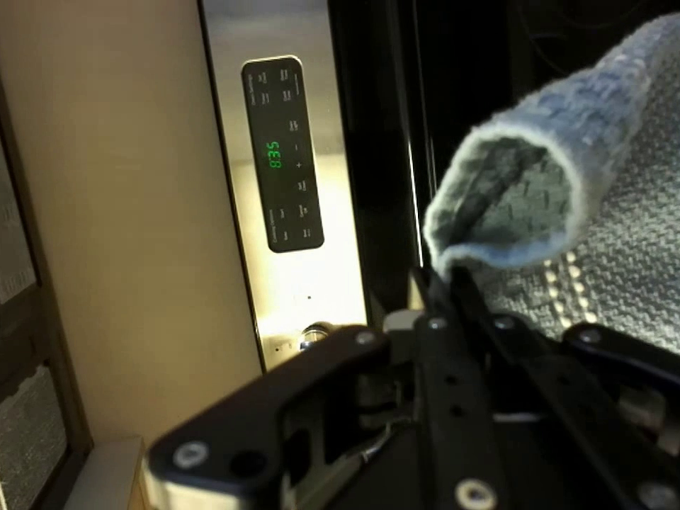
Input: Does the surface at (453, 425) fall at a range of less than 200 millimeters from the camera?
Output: Yes
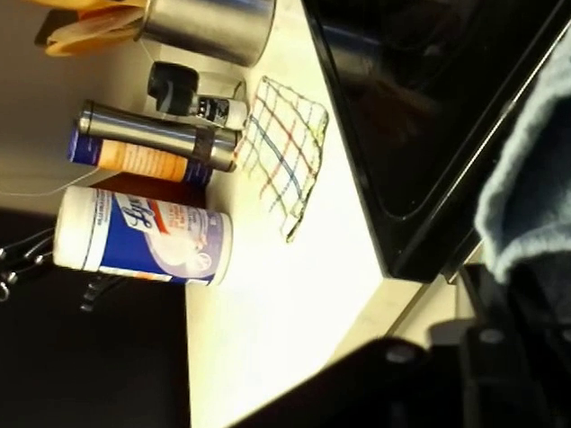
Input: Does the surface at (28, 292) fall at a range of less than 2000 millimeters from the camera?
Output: Yes
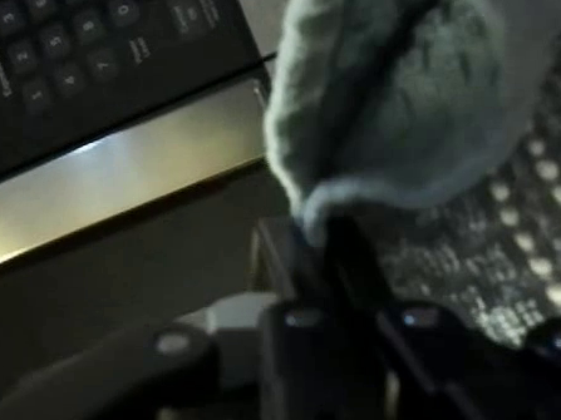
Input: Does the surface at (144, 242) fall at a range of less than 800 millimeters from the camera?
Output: Yes
